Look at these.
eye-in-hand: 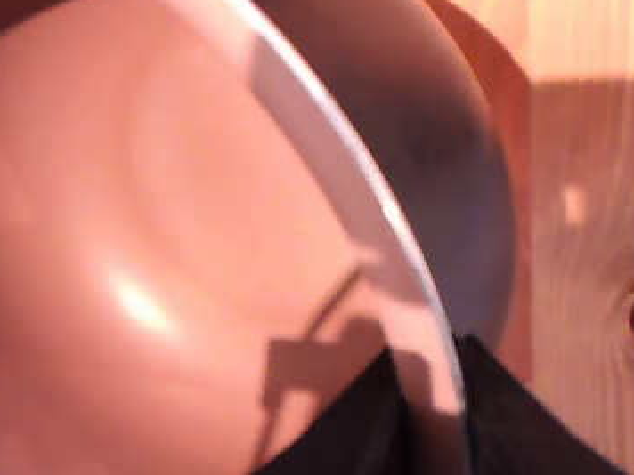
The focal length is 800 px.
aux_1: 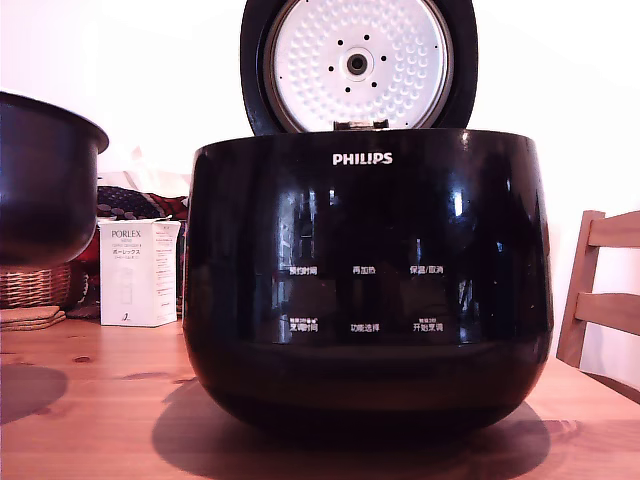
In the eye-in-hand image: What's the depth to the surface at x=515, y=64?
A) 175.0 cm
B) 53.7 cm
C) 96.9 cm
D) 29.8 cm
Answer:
D
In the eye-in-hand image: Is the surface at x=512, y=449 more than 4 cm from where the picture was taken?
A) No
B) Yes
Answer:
B
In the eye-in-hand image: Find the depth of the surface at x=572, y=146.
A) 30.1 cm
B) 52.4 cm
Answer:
A
